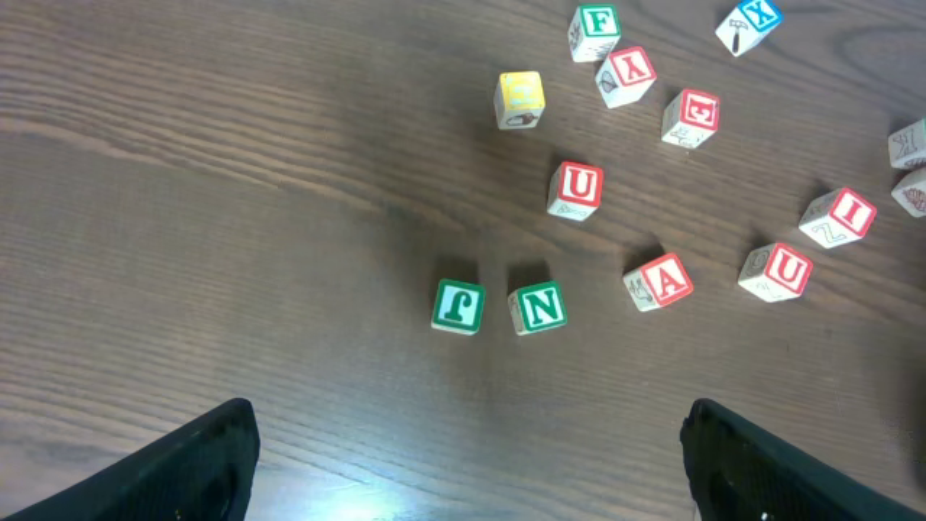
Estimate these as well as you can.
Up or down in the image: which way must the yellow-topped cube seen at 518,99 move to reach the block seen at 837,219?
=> down
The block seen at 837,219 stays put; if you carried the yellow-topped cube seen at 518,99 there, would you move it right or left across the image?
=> right
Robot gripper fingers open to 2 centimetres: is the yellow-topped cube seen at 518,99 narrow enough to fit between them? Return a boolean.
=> False
